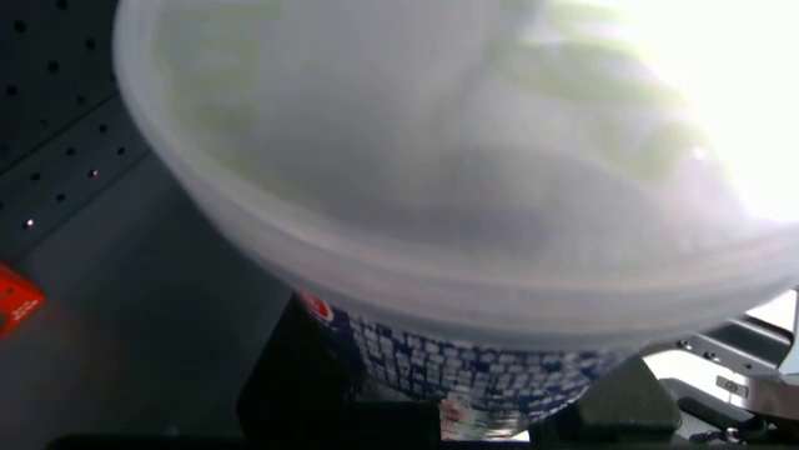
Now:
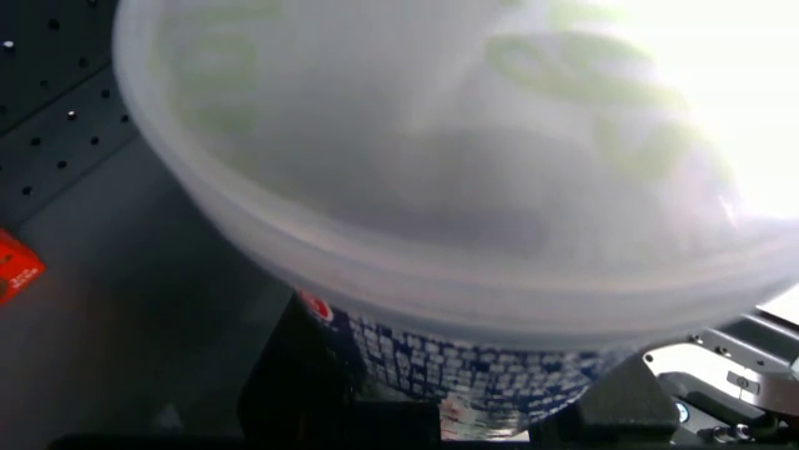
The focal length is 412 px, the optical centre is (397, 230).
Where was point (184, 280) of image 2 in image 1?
[181, 306]
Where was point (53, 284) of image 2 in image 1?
[53, 315]
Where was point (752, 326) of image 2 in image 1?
[739, 331]
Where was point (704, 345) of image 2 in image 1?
[693, 351]
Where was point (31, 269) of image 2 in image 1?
[32, 301]
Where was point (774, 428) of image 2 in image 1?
[763, 430]
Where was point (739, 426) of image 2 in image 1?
[729, 430]
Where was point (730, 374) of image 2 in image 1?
[719, 378]
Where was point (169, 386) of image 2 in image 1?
[168, 412]
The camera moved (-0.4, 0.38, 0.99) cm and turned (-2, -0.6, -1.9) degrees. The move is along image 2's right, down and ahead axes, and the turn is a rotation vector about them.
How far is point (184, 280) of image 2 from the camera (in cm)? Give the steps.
Same point in image 1: (181, 306)
Lens distortion: small
Without the rotation = (181, 306) rotated by (2, 0.6, 1.9) degrees = (186, 284)
Parallax in y = 284 - 280 = 4 px, too small to triangulate
Depth by eye ≈ 25.4 cm
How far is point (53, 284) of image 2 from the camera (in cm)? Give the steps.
Same point in image 1: (53, 315)
Lens distortion: small
Without the rotation = (53, 315) rotated by (2, 0.6, 1.9) degrees = (60, 288)
Parallax in x = 60 - 53 = 7 px, too small to triangulate
Depth by eye ≈ 24.3 cm
